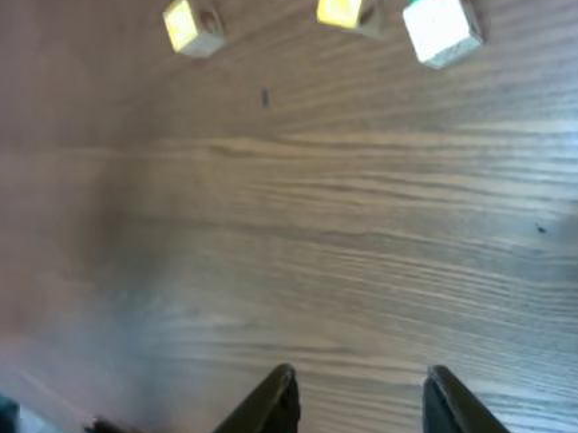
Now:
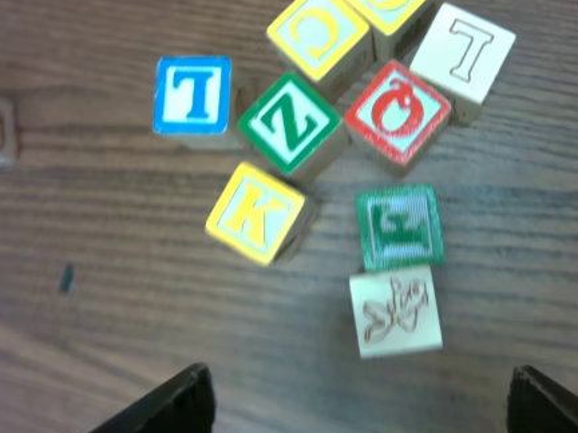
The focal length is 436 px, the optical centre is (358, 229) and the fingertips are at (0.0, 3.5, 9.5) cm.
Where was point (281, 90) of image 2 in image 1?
out of view
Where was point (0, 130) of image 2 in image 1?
[214, 23]
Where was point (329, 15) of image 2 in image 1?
out of view
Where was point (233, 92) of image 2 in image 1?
out of view
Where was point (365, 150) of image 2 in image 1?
out of view
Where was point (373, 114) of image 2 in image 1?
out of view
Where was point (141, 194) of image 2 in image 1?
[290, 31]
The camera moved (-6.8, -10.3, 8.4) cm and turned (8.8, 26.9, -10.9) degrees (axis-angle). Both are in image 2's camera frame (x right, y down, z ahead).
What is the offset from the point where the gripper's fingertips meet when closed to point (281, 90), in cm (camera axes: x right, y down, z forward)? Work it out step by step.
Same point in image 1: out of view, so can't triangulate
Depth by eye ≈ 16.4 cm
Right of the camera = (x - centre x) * depth / focal length = (281 - 358) * 16.4 / 436 = -2.9 cm
Down from the camera = (y - centre y) * depth / focal length = (90 - 229) * 16.4 / 436 = -5.2 cm
From the fingertips = (right, down, depth) - fingertips = (-2.9, -5.2, 16.4) - (0.0, 3.5, 9.5) = (-2.9, -8.7, 6.9) cm
Between the fingers? no
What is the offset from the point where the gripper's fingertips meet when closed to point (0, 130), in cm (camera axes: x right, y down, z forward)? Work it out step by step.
Same point in image 1: (214, 23)
Lens distortion: small
With the camera's turn undone = (214, 23) rotated by (-8.8, -26.9, 10.9) degrees = (-1, 4)
Disparity in y = 4 - 130 = -126 px
Pixels from centre = 4 - 229 = -225 px
Depth = (focal length * move down - pixels from centre * move ahead) / disparity = (436 * (-10.3) - (-225) * 8.4) / (-126) = (-4490.8 - (-1890)) / (-126) = -2600.8 / (-126) = 20.6 cm
Right of the camera ≈ -17.2 cm
Down from the camera ≈ -4.8 cm
From the fingertips = (right, down, depth) - fingertips = (-17.2, -4.8, 20.6) - (0.0, 3.5, 9.5) = (-17.2, -8.3, 11.1) cm
Between the fingers? no
